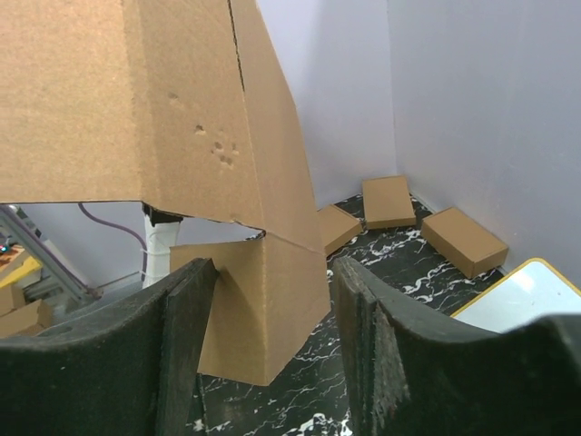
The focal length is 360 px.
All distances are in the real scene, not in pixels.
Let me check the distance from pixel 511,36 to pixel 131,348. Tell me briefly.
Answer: 751 millimeters or so.
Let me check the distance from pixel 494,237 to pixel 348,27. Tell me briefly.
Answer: 609 millimeters or so.
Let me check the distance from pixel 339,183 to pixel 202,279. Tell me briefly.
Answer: 1022 millimeters or so.
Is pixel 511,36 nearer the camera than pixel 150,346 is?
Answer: No
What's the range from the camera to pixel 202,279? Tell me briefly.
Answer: 129 millimeters.
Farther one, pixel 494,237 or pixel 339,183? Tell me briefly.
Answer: I'd go with pixel 339,183.
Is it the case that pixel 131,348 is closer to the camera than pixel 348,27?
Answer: Yes
